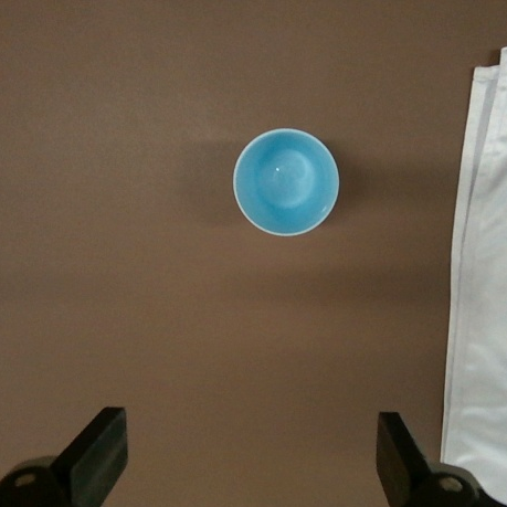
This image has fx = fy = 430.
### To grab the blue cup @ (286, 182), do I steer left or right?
In the photo, the blue cup @ (286, 182) is found to the right of the gripper.

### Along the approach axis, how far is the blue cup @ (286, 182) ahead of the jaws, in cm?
Only counting the approach direction, the blue cup @ (286, 182) is forward of the fingertip plane by 23.4 cm.

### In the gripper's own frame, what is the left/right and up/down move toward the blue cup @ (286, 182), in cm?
Aligning the claw with the blue cup @ (286, 182) in the gripper frame takes 1.6 cm to the right and 12.1 cm up.

